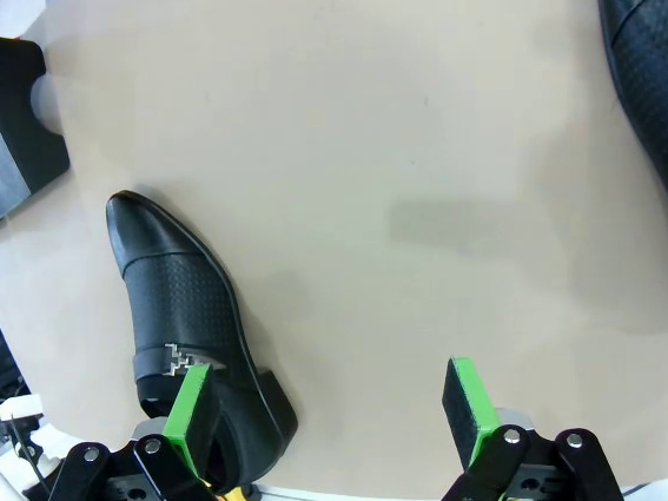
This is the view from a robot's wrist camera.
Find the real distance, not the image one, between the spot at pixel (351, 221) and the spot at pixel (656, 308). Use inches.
9

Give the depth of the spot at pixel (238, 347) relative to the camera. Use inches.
13

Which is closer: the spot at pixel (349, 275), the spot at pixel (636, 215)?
spot at pixel (636, 215)

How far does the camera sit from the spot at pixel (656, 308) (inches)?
9

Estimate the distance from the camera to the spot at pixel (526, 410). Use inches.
11

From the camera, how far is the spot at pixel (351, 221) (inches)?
11

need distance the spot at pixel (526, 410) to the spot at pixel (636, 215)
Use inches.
6

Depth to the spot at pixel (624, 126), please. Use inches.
8

